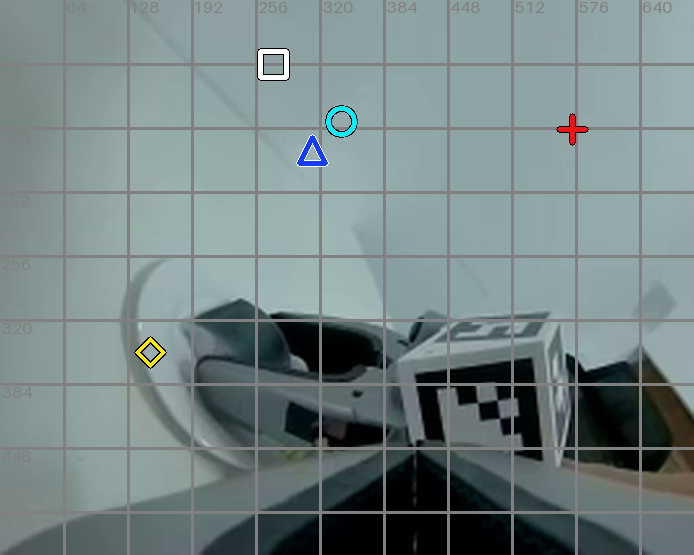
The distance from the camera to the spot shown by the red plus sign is 29.7 inches.
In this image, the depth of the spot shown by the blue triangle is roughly 26.1 inches.
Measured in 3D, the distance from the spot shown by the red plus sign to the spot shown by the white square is 25.7 inches.
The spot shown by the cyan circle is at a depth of 25.0 inches.
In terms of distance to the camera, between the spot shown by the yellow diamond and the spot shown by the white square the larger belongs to the spot shown by the white square.
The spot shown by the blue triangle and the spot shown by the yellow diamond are 20.4 inches apart.
